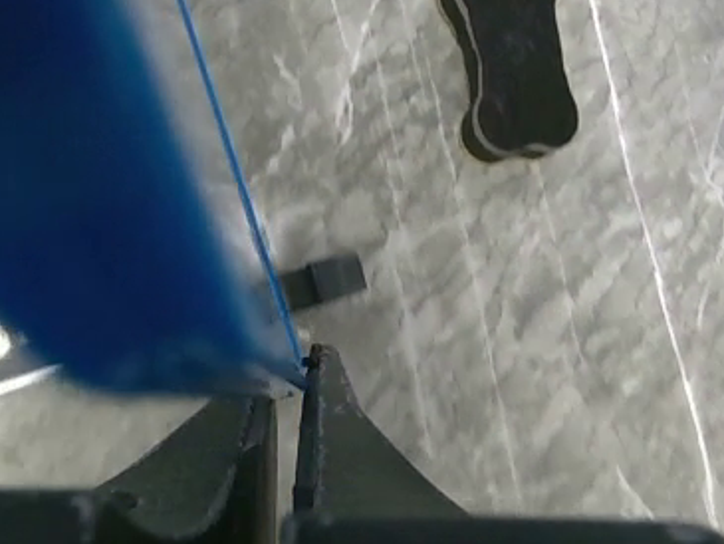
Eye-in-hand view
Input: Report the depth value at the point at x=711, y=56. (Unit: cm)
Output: 32.0 cm
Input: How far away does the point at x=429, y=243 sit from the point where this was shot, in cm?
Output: 27.1 cm
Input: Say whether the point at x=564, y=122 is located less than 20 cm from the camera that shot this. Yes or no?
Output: no
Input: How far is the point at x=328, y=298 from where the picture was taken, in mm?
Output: 241 mm
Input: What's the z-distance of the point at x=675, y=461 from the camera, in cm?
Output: 29.3 cm
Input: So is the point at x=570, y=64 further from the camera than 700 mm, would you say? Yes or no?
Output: no
